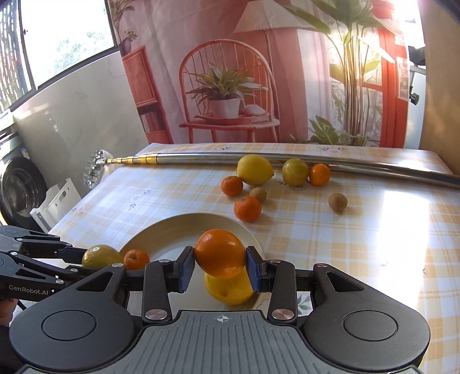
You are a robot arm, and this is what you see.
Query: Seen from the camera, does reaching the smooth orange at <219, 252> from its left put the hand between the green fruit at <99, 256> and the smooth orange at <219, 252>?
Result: Yes.
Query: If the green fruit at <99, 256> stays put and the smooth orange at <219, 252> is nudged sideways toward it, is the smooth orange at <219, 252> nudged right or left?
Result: Left.
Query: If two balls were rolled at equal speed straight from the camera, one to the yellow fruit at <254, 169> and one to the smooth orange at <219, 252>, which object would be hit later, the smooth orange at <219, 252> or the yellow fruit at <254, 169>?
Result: The yellow fruit.
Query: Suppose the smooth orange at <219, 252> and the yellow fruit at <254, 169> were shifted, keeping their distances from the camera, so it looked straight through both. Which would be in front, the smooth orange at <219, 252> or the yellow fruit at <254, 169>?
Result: The smooth orange.
